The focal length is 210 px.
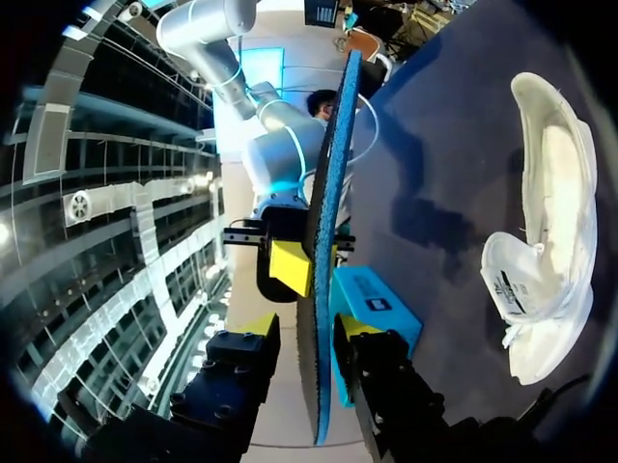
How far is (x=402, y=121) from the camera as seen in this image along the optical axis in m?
0.44

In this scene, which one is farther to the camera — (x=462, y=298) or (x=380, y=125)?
(x=380, y=125)

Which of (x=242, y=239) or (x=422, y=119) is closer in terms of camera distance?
(x=242, y=239)

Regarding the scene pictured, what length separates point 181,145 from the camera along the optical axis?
4942 mm

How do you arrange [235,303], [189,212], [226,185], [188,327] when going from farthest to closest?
1. [189,212]
2. [188,327]
3. [235,303]
4. [226,185]

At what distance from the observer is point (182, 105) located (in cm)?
417.1

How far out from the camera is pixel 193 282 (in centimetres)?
581.9

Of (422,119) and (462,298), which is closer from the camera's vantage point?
(462,298)

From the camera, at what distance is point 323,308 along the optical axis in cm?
7.6

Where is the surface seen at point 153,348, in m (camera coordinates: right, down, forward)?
(-3.953, 2.883, 3.502)

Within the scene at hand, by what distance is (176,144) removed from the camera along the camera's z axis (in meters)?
4.74

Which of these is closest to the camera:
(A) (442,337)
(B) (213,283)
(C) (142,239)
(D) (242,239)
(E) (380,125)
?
(D) (242,239)

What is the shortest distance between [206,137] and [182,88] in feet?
6.06

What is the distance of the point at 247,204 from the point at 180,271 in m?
4.44

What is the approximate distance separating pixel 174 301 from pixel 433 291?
20.789 feet

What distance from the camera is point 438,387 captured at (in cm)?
25.1

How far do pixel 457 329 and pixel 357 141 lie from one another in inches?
32.18

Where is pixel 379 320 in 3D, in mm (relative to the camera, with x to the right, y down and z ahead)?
(154, 180, 389)

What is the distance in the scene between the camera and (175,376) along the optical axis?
11.344 ft

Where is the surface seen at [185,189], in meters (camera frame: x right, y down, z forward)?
(-3.562, -1.371, 5.124)

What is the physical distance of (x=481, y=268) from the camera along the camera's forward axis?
0.22m

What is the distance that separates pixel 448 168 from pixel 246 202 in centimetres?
227.2

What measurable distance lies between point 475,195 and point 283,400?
2026mm
